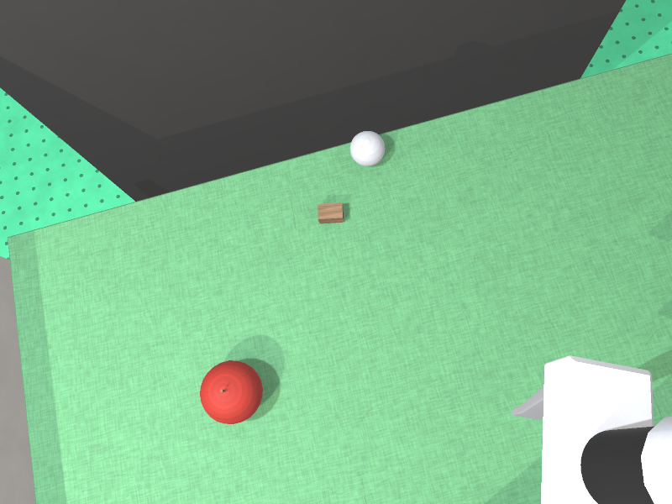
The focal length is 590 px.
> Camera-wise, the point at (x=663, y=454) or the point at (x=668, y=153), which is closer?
point at (x=663, y=454)
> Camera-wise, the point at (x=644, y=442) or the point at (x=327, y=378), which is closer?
point at (x=644, y=442)
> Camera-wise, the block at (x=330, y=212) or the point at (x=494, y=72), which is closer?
block at (x=330, y=212)
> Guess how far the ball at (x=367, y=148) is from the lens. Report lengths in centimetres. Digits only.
69.7
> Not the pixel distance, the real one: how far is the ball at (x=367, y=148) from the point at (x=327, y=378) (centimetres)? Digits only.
27.4
